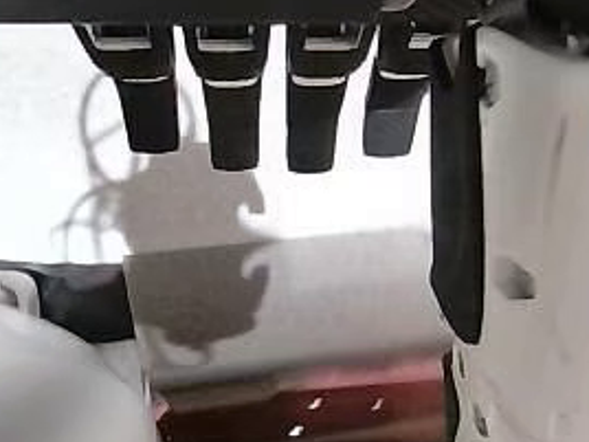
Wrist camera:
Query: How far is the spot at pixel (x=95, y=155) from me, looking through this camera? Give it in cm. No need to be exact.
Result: 61 centimeters.
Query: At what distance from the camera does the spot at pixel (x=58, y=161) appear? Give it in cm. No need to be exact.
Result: 60 centimeters.
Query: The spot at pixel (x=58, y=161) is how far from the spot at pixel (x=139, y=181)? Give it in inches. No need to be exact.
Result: 3 inches.
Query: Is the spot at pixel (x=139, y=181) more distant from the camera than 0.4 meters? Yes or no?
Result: Yes.
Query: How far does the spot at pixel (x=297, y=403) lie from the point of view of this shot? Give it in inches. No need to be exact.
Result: 10 inches.
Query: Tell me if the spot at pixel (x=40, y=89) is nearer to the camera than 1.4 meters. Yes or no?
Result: Yes.
